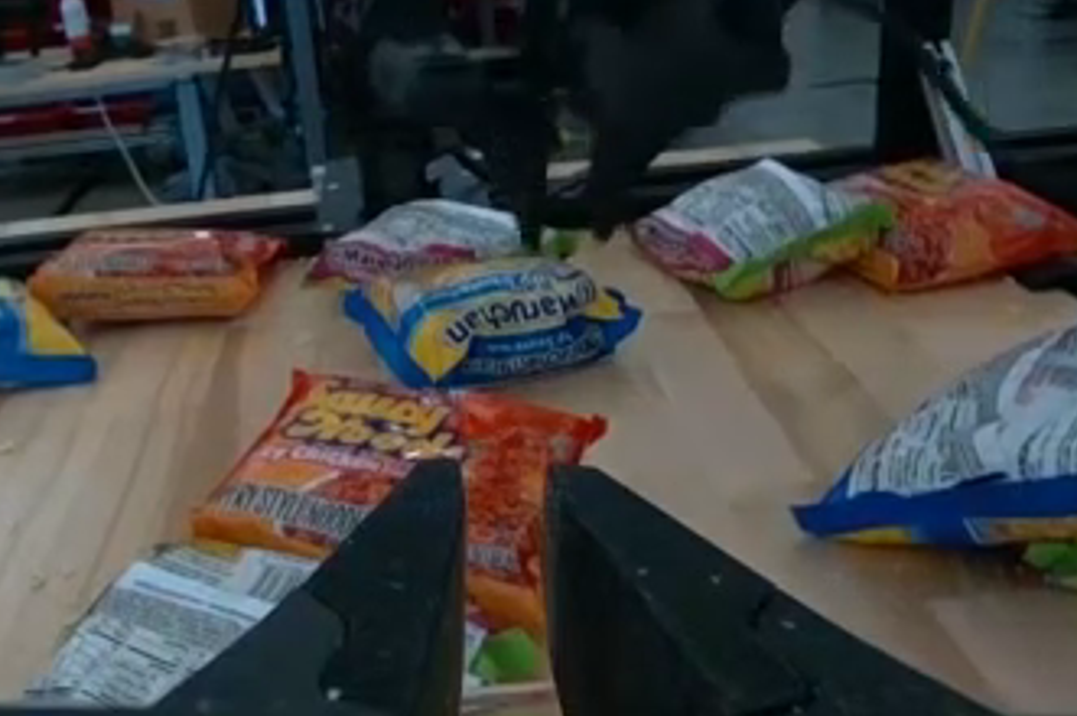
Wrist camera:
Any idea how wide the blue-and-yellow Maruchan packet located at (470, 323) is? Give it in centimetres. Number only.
6.2
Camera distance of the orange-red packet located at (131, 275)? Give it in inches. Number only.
26.1
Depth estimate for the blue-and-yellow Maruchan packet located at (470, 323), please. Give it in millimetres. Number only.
522
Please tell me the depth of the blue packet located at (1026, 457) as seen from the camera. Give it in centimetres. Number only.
34.5
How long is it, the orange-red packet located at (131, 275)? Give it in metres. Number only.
0.143
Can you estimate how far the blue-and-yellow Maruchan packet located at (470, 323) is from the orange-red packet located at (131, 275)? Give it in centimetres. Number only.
25.2
